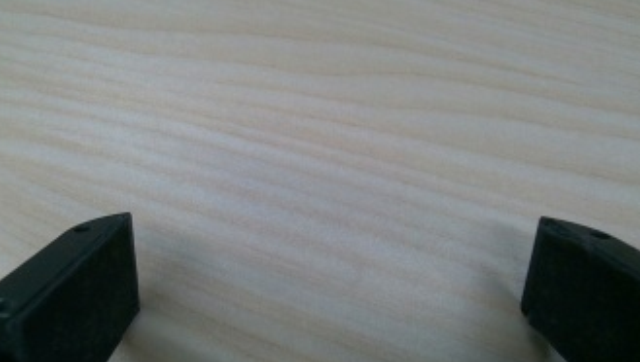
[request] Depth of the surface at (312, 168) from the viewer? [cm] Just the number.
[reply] 11.5
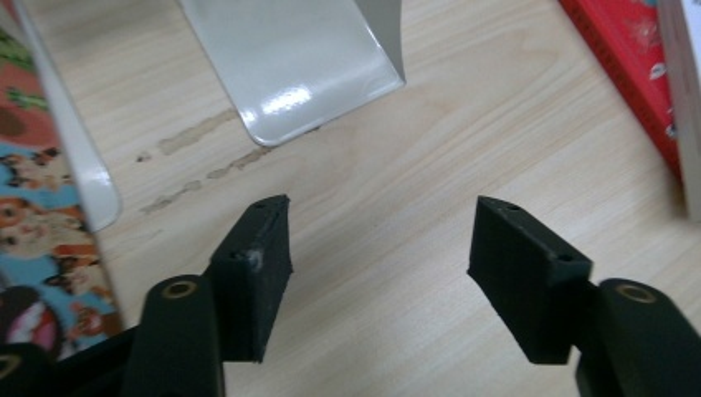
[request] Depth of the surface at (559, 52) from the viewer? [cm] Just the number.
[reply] 21.1
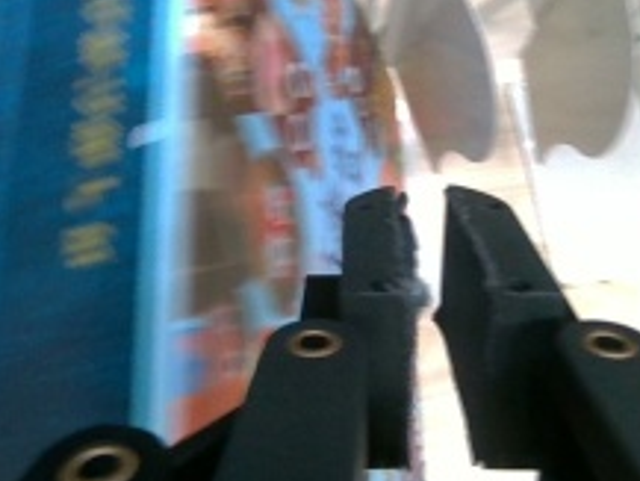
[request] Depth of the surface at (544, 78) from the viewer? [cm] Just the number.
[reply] 36.1
